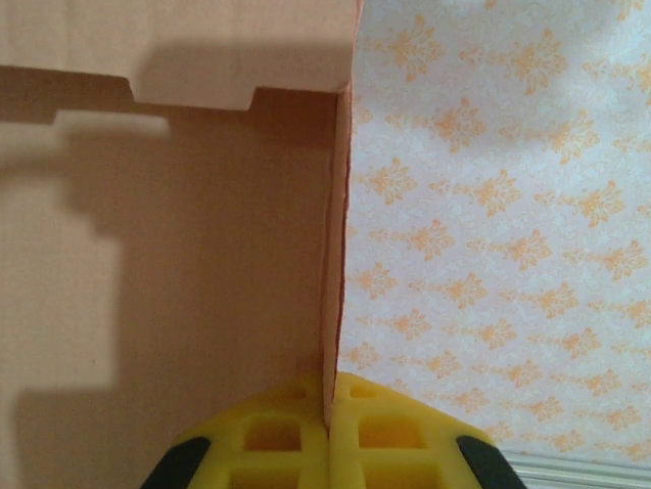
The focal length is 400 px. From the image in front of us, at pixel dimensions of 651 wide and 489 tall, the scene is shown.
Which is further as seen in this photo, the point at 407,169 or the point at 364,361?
the point at 364,361

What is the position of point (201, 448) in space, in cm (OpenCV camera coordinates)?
(-1.9, 3.2, 6.2)

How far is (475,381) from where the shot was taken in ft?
2.048

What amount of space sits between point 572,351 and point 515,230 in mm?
235

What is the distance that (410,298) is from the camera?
1.808 feet

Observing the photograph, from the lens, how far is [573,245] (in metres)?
0.491

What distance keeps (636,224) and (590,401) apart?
1.049 feet

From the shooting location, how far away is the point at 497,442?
0.698 metres

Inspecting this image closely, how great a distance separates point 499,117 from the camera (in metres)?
0.421

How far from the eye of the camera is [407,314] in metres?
0.566

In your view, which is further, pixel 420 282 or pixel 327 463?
pixel 420 282

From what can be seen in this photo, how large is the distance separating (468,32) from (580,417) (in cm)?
62.6

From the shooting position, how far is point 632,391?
0.610 meters

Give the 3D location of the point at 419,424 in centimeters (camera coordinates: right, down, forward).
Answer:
(1.6, 3.1, 6.9)

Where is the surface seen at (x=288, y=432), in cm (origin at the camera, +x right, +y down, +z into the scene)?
(-0.7, 3.4, 7.3)

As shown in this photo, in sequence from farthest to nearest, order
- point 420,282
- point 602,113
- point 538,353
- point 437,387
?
point 437,387
point 538,353
point 420,282
point 602,113

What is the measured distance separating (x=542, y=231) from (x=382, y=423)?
1.605ft

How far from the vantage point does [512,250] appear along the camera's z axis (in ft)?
1.645

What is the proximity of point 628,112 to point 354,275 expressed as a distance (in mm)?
355

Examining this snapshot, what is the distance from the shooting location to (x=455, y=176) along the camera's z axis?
458 mm

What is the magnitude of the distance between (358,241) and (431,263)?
10.1 centimetres

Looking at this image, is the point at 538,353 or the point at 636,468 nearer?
the point at 538,353

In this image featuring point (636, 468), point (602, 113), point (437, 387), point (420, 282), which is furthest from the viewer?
point (636, 468)
